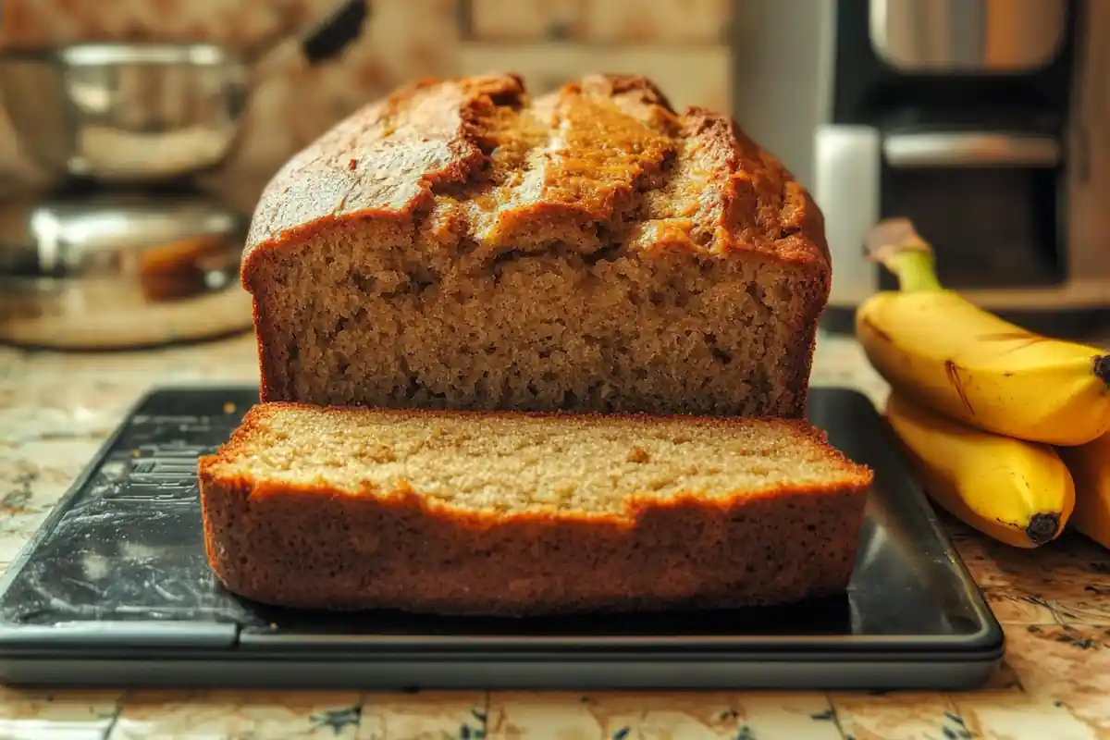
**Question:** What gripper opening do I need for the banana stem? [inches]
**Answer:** 0.5 inches

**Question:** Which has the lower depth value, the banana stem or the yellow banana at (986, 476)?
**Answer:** The yellow banana

